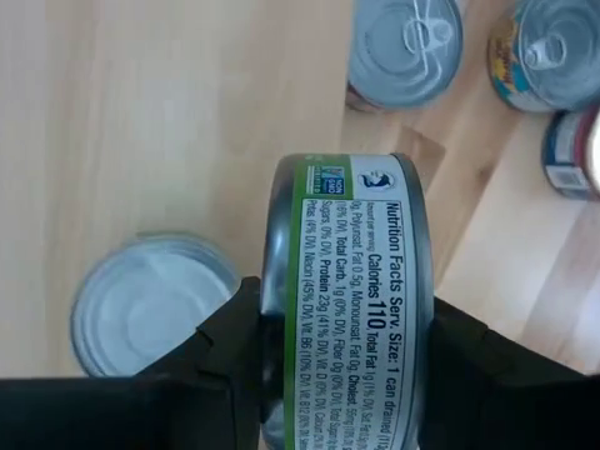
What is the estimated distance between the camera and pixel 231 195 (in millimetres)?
222

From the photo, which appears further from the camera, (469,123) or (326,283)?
(469,123)

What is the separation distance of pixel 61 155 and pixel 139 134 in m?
0.039

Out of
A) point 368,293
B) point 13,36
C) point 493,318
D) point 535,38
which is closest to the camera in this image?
point 368,293

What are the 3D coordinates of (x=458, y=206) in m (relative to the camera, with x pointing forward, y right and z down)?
(0.308, 0.119, -0.014)

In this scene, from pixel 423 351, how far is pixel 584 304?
35.7 cm

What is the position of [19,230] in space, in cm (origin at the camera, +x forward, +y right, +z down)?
(20.0, -14.2, 0.3)

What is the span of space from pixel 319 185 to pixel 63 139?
6.50 inches

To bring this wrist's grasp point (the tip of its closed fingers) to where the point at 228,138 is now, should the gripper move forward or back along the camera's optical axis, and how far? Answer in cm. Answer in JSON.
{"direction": "forward", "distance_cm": 10.7}

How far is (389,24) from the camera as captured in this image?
9.54 inches

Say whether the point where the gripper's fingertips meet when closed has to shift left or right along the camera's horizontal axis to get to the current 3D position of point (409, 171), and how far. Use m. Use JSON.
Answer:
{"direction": "right", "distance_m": 0.019}

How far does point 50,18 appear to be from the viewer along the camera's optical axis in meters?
0.189

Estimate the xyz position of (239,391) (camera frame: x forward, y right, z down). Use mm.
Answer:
(64, -10, 27)

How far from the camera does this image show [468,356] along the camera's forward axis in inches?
2.54

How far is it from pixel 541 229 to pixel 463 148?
0.100 meters

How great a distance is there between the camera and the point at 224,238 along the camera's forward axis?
224 mm

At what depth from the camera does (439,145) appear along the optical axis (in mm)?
296

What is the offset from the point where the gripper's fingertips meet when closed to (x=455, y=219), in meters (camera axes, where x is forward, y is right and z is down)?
(0.200, 0.111, -0.024)

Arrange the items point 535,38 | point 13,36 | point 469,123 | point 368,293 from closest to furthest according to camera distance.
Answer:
point 368,293
point 13,36
point 535,38
point 469,123

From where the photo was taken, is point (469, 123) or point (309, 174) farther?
point (469, 123)

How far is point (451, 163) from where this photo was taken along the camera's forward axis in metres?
0.301

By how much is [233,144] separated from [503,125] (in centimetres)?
21.0

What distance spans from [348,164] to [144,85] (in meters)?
0.148

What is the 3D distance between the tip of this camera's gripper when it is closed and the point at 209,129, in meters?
0.137

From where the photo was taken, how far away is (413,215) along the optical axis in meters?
0.087

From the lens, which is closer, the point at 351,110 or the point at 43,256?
the point at 43,256

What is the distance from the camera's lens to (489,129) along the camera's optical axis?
0.998 feet
